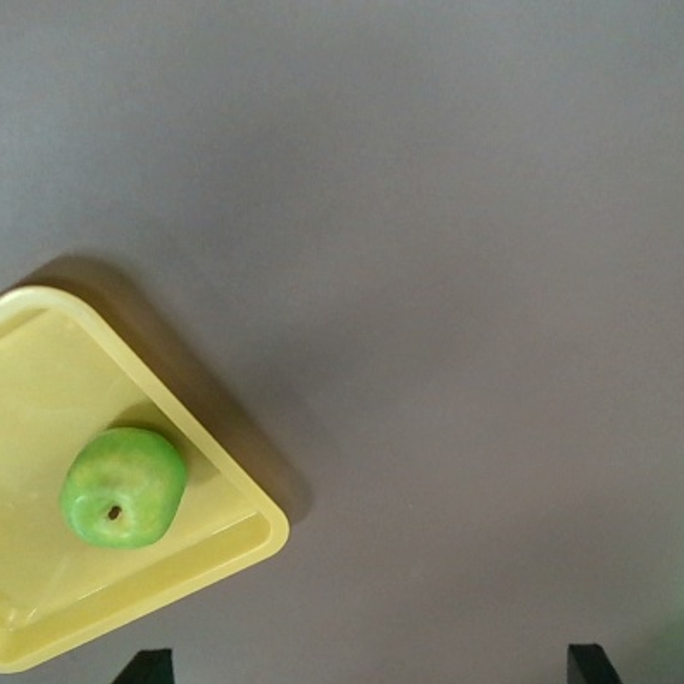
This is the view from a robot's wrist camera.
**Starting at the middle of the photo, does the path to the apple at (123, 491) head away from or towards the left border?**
towards

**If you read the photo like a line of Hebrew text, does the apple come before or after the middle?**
after

